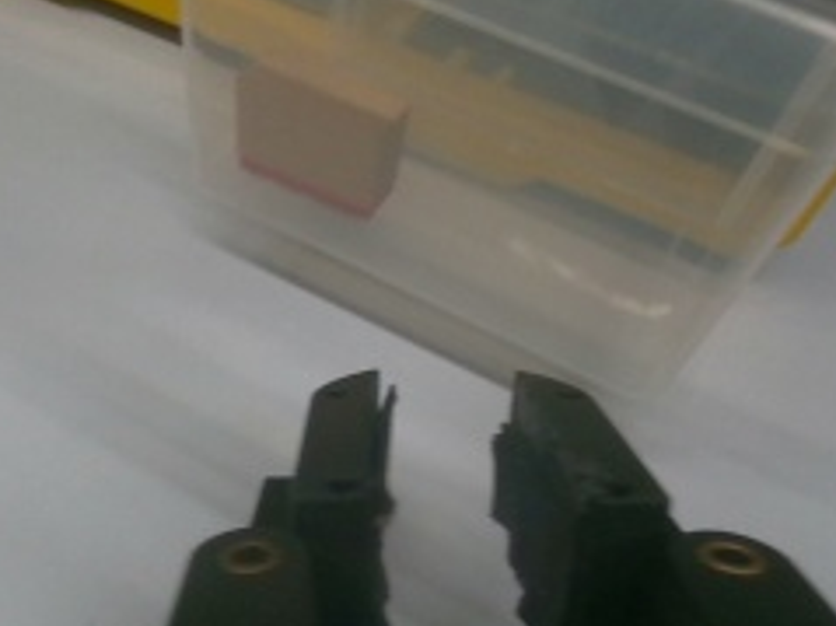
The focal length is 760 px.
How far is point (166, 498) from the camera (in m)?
0.15
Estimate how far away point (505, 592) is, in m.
0.15
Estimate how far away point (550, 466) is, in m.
0.09
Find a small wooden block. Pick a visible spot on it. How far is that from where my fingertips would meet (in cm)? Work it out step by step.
Where the fingertips would meet: at (429, 441), depth ≈ 11.2 cm
Small wooden block: at (323, 127), depth ≈ 14.7 cm
Ahead = object depth − fingertip depth = 14.7 − 11.2 = 3.5 cm
Right of the fingertips ≈ -1.8 cm
Down from the fingertips ≈ -5.9 cm
Total distance = √(ahead² + right² + down²) = √(3.5² + (-1.8)² + (-5.9)²) = 7.1 cm
